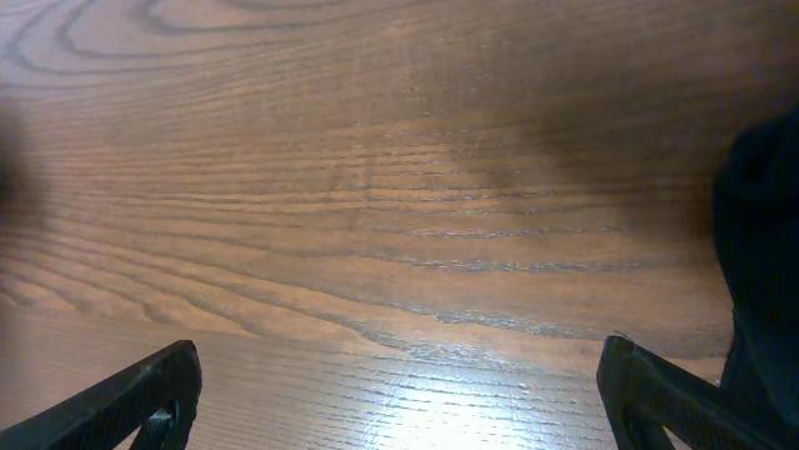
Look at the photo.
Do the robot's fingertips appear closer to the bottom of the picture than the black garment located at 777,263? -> Yes.
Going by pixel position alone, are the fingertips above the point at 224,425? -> Yes.
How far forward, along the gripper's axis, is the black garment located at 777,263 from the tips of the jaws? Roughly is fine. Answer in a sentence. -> The forward offset of the black garment located at 777,263 from the gripper's fingertips along the approach axis is 5 centimeters.
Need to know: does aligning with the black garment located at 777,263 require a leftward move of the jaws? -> no
